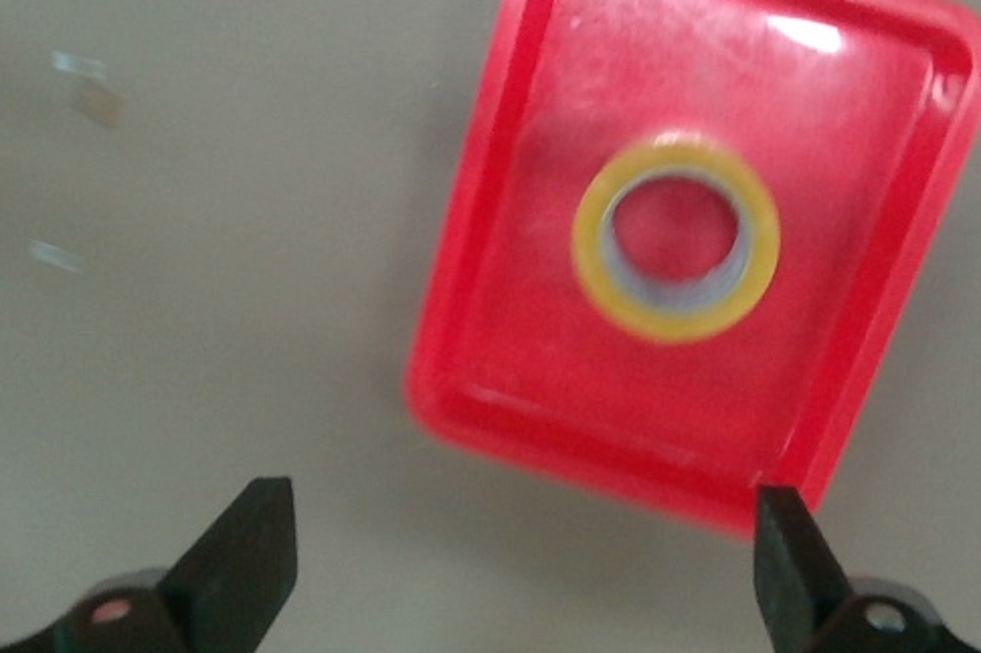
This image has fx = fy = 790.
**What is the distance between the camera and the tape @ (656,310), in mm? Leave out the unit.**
447

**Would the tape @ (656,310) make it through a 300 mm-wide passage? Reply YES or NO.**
YES

